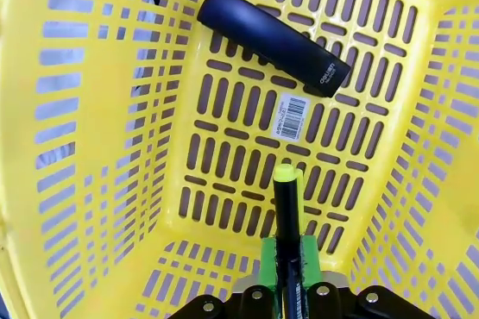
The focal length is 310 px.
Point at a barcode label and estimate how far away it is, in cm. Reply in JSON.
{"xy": [293, 107], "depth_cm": 25.6}
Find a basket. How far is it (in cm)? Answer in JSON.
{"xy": [135, 151], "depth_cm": 20.7}
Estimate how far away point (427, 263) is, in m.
0.183
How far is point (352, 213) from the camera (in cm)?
28.8
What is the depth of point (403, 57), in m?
0.236
